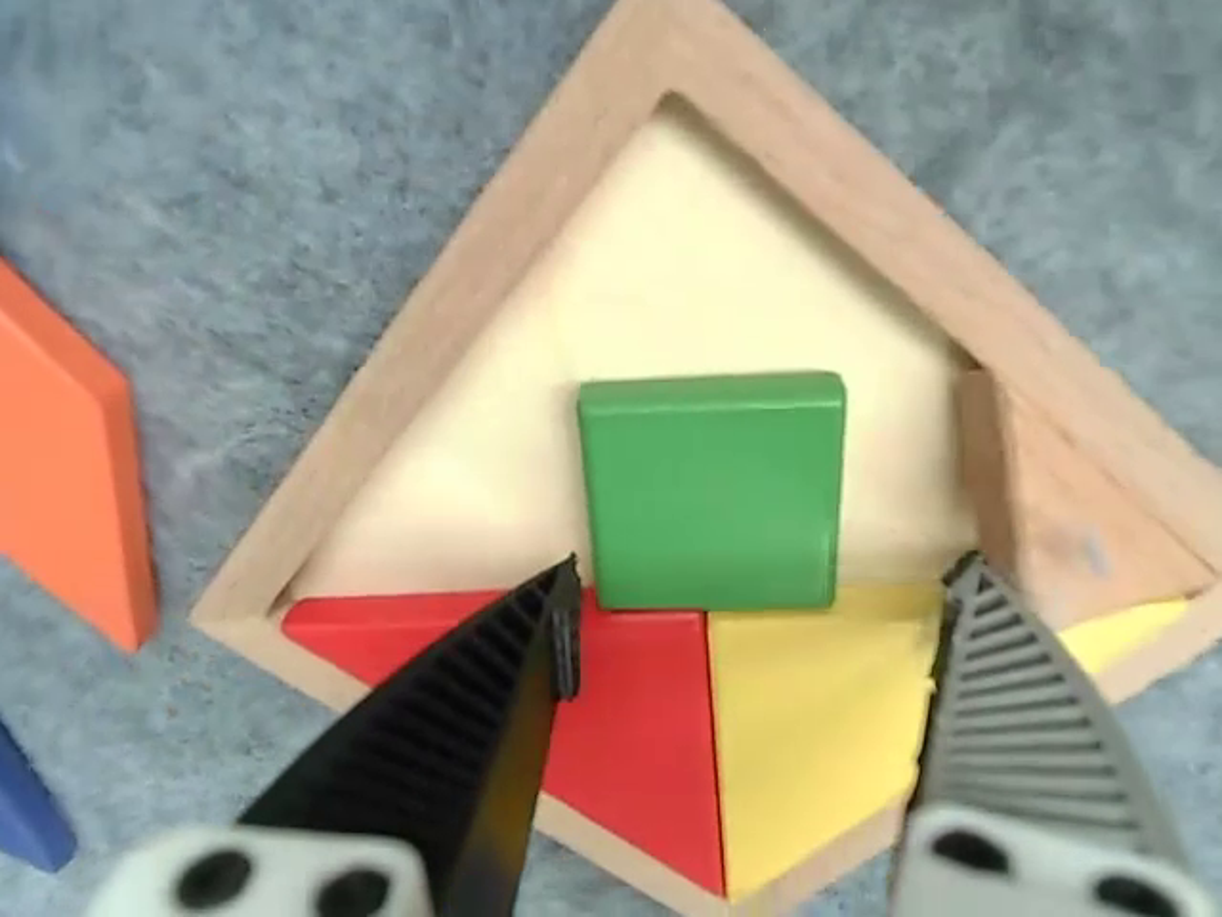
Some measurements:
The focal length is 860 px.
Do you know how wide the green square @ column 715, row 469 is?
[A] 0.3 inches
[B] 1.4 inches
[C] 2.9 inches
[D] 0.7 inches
B
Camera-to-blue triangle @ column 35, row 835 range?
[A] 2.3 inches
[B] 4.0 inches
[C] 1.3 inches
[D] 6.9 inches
D
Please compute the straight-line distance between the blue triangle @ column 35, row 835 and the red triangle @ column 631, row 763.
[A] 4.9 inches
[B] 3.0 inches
A
